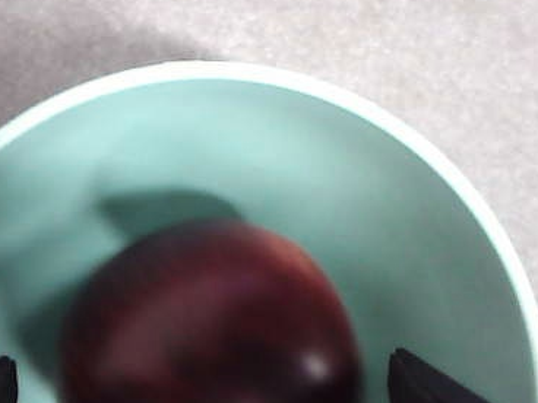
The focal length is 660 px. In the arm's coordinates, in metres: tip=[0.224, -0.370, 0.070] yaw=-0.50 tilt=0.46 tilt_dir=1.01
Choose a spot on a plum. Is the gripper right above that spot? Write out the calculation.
Plum: pixel (209, 378)
Going straight down, the gripper lands at: (210, 371)
Offset right in the image ≈ -0.001 m
Offset up in the image ≈ 0.000 m
Image right, in the arm's axes = (cos(yaw), sin(yaw)) = (cos(-0.50), sin(-0.50)) = (0.878, -0.479)
Image up, in the arm's axes = (-sin(yaw), cos(yaw)) = (0.479, 0.878)
Move = offset right × image right + offset up × image up = -0.001 × (0.878, -0.479) + 0.000 × (0.479, 0.878) = (-0.001, 0.000) m
Goal = tip + move = (0.224, -0.370) + (-0.001, 0.000) = (0.223, -0.370) m
Length of the move = √((-0.001)² + 0.000²) = 0.001 m
Lined up (within 0.02 m)? 0.001 < 0.02, so yes
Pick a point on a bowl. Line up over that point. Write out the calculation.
Bowl: pixel (414, 241)
Going straight down, the gripper lands at: (210, 371)
Offset right in the image ≈ 0.044 m
Offset up in the image ≈ 0.024 m
Image right, in the arm's axes = (cos(yaw), sin(yaw)) = (cos(-0.50), sin(-0.50)) = (0.878, -0.479)
Image up, in the arm's axes = (-sin(yaw), cos(yaw)) = (0.479, 0.878)
Move = offset right × image right + offset up × image up = 0.044 × (0.878, -0.479) + 0.024 × (0.479, 0.878) = (0.050, 0.000) m
Goal = tip + move = (0.224, -0.370) + (0.050, 0.000) = (0.274, -0.370) m
Length of the move = √(0.050² + 0.000²) = 0.050 m
Lined up before moving (within 0.02 m)? 0.050 ≥ 0.02, so no
